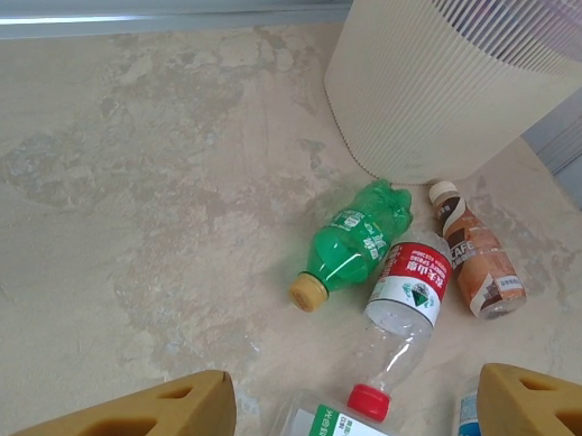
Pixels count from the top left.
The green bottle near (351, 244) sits 15.0 in from the camera.
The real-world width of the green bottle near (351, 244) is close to 2.2 in.
